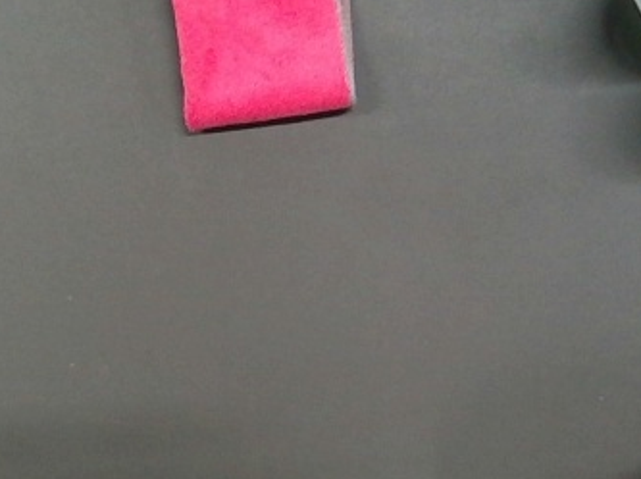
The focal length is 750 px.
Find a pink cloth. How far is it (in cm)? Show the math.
Position in the image: (260, 8)
Endpoints: (179, 39), (348, 21)
Size in pixels = √((348 − 179)² + (39 − 21)²) = 170 px
Actual size ≈ 11.6 cm
Depth = focal length × actual size ÷ size in pixels = 750 × 11.6 ÷ 170 = 51.2 cm
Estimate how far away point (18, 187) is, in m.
0.56
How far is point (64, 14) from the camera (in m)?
0.53
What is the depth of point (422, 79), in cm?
52.9
